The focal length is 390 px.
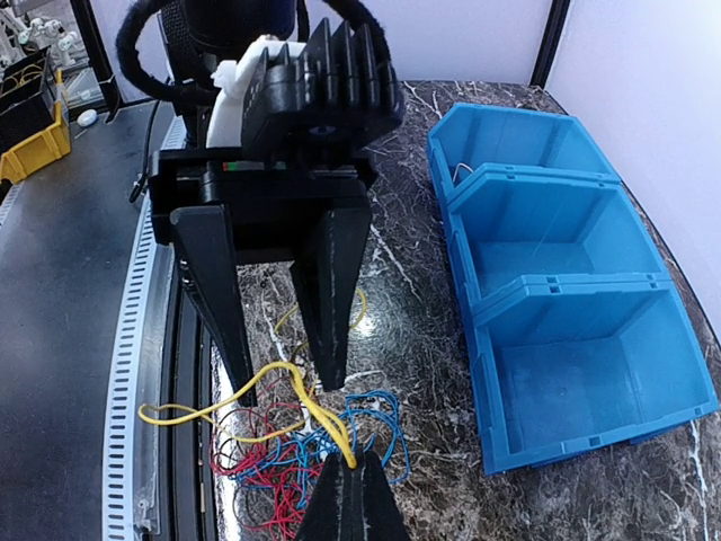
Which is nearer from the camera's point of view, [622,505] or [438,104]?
[622,505]

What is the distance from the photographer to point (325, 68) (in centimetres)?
7.7

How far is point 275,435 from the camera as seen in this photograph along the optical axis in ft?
1.130

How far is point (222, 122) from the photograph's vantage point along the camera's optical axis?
133 millimetres

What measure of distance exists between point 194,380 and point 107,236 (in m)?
0.278

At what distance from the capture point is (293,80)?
0.076 meters

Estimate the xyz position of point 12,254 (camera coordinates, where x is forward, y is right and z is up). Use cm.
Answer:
(47.2, -56.0, 2.8)

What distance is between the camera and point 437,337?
0.415 meters

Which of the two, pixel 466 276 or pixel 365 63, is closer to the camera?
pixel 365 63

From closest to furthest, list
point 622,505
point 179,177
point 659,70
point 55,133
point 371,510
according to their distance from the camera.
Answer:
point 371,510 < point 179,177 < point 622,505 < point 659,70 < point 55,133

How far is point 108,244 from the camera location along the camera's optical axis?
484 mm

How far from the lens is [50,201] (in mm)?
541

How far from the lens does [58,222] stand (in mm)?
511

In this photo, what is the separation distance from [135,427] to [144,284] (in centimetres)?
18.5

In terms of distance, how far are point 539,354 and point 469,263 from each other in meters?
0.135

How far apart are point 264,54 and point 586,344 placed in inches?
18.31

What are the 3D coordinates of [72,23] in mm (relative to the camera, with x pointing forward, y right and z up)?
(806, -857, 766)
